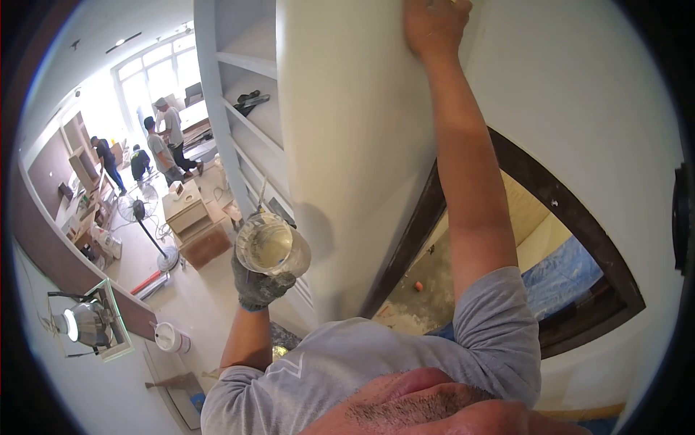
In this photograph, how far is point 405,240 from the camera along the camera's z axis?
86.2cm

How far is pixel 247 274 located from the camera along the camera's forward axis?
29.2 cm

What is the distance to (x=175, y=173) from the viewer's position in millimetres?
2065

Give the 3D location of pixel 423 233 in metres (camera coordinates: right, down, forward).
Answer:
(0.264, 0.051, 0.790)

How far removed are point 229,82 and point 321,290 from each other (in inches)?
41.66

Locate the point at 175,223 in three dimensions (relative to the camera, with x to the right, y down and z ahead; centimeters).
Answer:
(-158.1, 3.7, 151.6)

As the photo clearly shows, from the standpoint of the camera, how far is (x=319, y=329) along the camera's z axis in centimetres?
43.8

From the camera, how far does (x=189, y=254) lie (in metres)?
1.836

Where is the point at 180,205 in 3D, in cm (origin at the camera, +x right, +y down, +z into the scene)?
(-156.2, -13.1, 157.4)

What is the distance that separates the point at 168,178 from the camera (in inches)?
83.21

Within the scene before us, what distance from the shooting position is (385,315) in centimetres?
204.8

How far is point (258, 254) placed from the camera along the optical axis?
31.7 cm

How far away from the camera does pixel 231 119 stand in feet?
3.482
